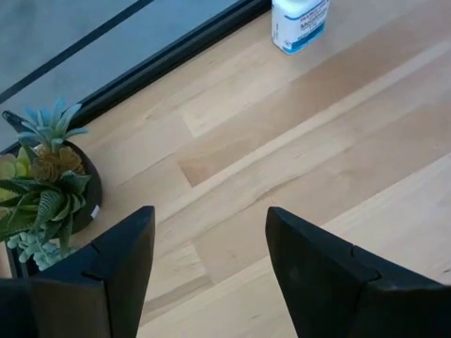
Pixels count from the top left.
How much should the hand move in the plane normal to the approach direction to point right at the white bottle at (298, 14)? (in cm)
To line the gripper up with the white bottle at (298, 14) in its own frame, it should move 9.9 centimetres right and 9.9 centimetres up.
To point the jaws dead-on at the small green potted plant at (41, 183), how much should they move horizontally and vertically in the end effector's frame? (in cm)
Move the gripper 12.7 centimetres left and 3.9 centimetres down.
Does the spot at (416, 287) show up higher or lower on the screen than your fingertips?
The spot at (416, 287) is lower in the image.
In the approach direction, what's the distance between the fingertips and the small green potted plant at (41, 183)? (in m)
Looks like 0.134 metres.
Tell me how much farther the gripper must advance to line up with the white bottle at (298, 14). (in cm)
About 22.7 centimetres along the axis.
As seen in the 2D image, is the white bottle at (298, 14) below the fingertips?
No.
